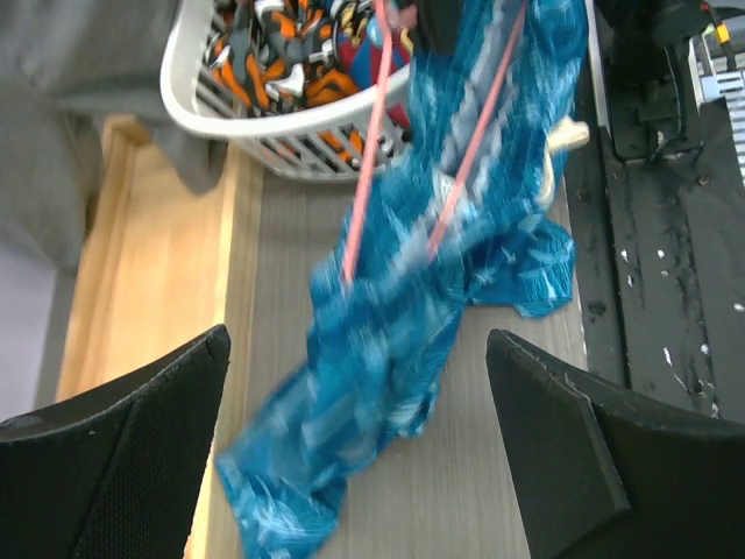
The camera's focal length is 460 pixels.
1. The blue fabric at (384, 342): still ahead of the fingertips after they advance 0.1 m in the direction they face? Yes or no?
No.
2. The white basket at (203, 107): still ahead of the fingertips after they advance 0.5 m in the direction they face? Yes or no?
No.
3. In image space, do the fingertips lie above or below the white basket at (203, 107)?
Below.
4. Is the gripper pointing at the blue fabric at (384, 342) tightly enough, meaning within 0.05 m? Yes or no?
No.
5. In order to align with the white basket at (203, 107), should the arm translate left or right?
Left.
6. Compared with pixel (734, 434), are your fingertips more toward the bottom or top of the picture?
Top.
